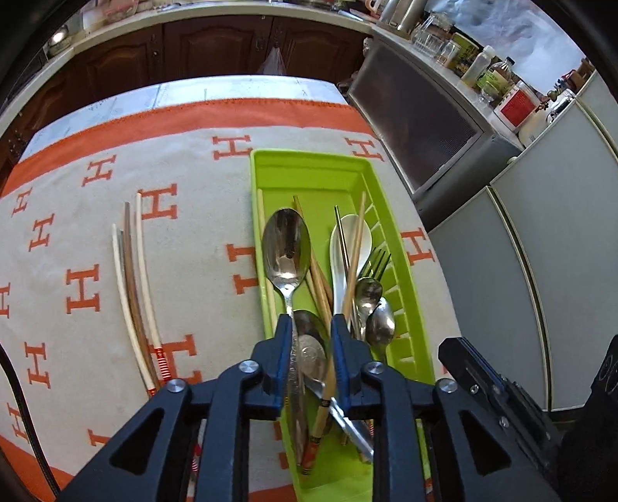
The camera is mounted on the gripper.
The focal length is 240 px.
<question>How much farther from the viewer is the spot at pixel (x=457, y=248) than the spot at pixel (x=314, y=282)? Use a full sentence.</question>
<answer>The depth offset of the spot at pixel (x=457, y=248) relative to the spot at pixel (x=314, y=282) is 13.2 in.</answer>
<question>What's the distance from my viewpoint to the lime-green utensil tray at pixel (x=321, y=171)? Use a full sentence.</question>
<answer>The estimated depth of the lime-green utensil tray at pixel (x=321, y=171) from the camera is 8.9 in.</answer>
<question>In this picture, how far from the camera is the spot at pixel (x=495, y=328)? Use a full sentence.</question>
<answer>The camera's distance to the spot at pixel (x=495, y=328) comes out to 16.1 in.</answer>
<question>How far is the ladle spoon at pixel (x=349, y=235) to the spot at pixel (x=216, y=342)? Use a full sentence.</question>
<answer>The vector from the ladle spoon at pixel (x=349, y=235) to the spot at pixel (x=216, y=342) has a length of 5.7 in.</answer>
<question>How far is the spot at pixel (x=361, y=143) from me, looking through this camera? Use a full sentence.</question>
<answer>Measured from the camera, the spot at pixel (x=361, y=143) is 12.2 in away.</answer>
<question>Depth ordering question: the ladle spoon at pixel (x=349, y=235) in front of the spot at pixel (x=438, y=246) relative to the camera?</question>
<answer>yes</answer>
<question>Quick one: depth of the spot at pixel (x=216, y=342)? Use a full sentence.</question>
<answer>The spot at pixel (x=216, y=342) lies at roughly 6.5 in from the camera.</answer>
